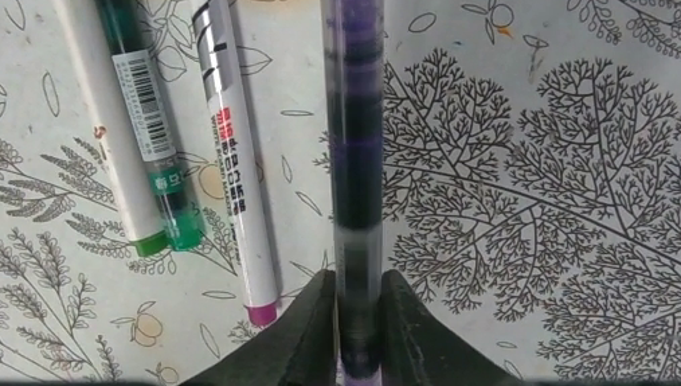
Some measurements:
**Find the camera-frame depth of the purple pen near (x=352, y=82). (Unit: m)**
roughly 0.11 meters

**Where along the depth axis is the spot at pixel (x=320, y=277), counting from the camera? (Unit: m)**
roughly 0.13 meters

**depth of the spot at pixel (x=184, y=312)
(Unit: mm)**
roughly 194 millimeters

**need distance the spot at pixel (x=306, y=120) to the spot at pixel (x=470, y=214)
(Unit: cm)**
roughly 5 centimeters

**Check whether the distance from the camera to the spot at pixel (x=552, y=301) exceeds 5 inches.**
yes

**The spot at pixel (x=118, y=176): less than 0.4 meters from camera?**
yes

